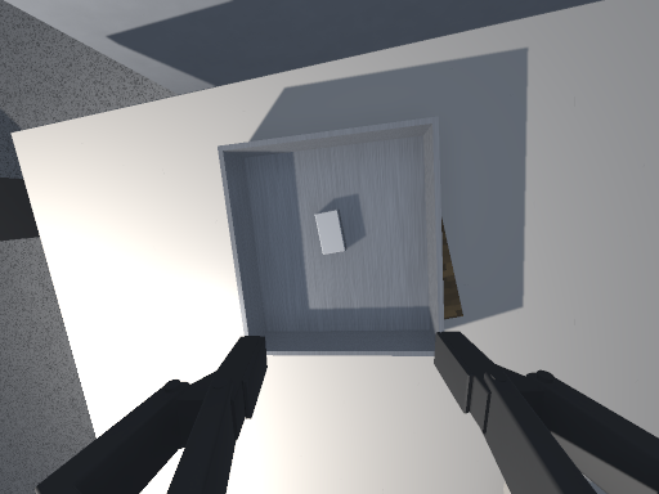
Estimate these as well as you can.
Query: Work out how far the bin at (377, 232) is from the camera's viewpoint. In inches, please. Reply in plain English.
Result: The depth at the bin at (377, 232) is 16.5 in.
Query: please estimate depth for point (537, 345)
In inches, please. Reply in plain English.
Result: The photo places point (537, 345) at a depth of 16.2 in.
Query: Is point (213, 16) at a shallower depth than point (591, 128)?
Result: No.
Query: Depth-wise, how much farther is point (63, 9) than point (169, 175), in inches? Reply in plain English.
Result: Relative to the camera, point (63, 9) is deeper than point (169, 175) by 3.6 in.
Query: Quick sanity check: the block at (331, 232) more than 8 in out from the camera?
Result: Yes.
